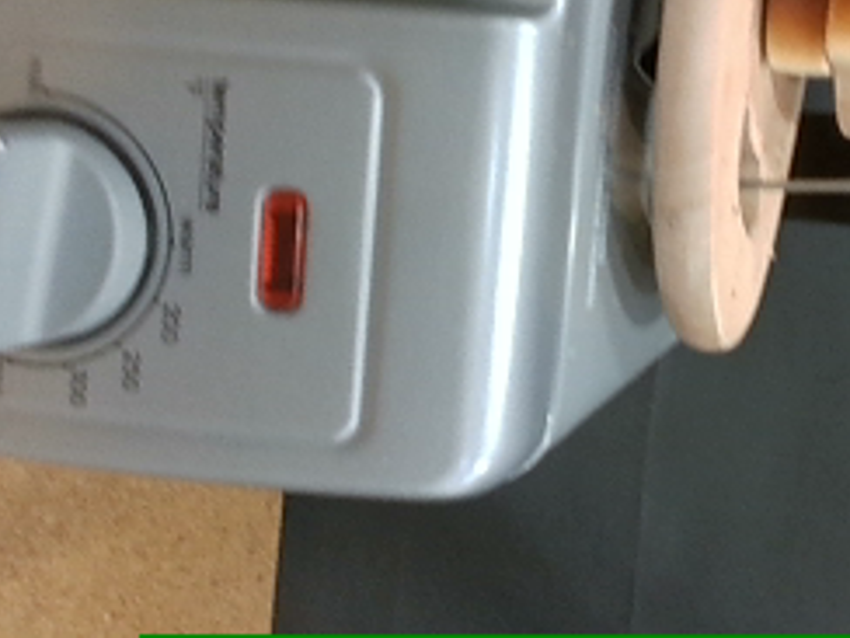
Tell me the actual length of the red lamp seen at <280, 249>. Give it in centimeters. 1.9 cm
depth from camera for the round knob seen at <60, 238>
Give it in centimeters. 15.7 cm
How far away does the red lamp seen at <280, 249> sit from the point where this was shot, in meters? 0.163 m
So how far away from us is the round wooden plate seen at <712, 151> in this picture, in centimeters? 17.4 cm
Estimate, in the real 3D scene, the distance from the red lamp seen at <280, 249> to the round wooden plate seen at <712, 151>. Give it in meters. 0.071 m
